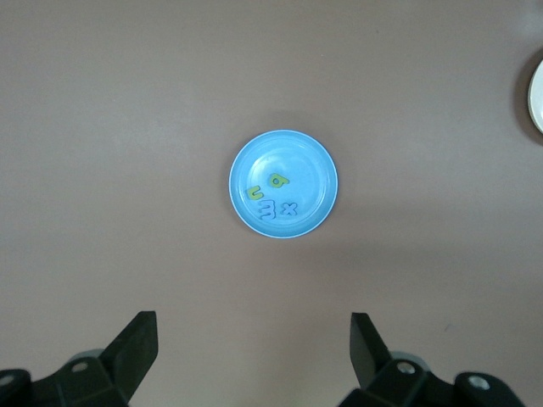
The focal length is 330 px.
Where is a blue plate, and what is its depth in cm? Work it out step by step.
Location: (283, 174)
Edge pixels: (229, 183), (337, 183)
Apparent size = 337 − 229 = 108 px
True size ≈ 19.8 cm
Distance = focal length × true size ÷ apparent size = 330 × 19.8 ÷ 108 = 60.5 cm
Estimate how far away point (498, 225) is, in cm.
65.5
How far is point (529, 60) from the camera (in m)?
0.618
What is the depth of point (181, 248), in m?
0.635
